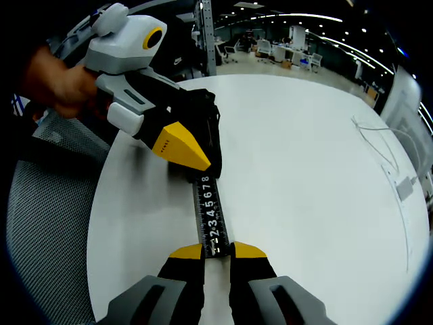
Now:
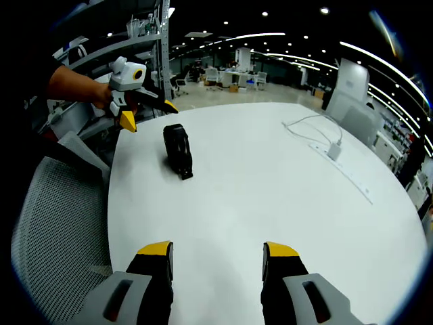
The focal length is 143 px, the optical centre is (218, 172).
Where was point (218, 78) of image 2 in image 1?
[271, 51]
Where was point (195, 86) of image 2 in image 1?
[245, 55]
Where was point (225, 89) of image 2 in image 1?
[277, 63]
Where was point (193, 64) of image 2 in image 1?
[243, 34]
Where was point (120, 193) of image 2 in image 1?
[104, 196]
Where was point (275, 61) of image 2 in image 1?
[331, 47]
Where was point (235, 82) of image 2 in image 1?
[288, 59]
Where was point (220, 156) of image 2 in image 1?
[269, 162]
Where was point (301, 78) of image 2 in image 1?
[356, 71]
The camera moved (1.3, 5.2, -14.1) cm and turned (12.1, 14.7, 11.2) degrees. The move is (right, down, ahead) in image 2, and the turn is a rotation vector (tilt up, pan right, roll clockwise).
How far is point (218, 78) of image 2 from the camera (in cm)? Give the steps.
In image 1: (271, 51)
Lens distortion: too large to triangulate
Depth ≈ 399.8 cm
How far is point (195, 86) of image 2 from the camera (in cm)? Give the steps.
In image 1: (245, 55)
Lens distortion: too large to triangulate
Depth ≈ 419.9 cm
